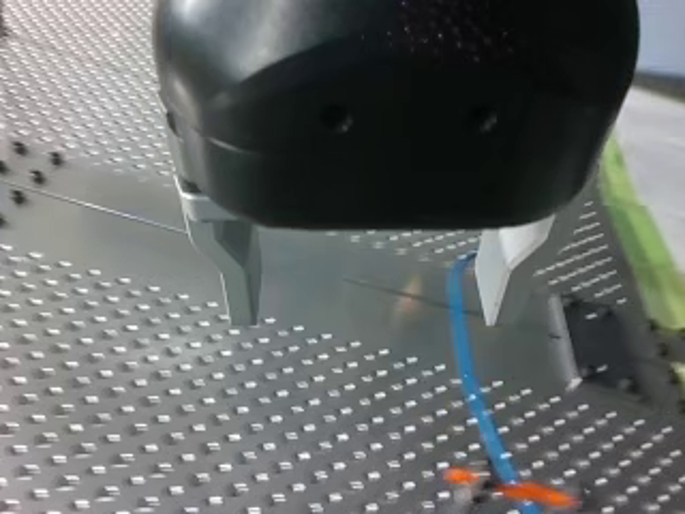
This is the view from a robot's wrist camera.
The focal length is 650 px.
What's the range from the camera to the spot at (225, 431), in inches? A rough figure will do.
Approximately 14 in
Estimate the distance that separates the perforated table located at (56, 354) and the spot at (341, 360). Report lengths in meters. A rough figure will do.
Approximately 0.17 m
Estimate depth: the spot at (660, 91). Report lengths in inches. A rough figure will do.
Approximately 43 in
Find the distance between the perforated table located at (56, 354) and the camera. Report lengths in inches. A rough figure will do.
Approximately 15 in
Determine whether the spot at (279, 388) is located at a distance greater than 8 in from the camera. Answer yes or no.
Yes
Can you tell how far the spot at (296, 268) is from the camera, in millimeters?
Approximately 487 mm
